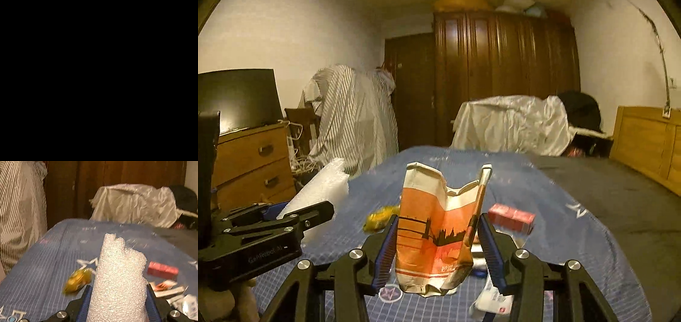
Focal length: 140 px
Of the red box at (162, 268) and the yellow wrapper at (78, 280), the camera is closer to the yellow wrapper.
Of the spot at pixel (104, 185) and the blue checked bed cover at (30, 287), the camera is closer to the blue checked bed cover at (30, 287).
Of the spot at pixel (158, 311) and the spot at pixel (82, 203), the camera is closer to the spot at pixel (158, 311).
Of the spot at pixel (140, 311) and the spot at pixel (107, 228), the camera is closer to the spot at pixel (140, 311).
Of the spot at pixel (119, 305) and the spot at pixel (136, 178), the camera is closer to the spot at pixel (119, 305).
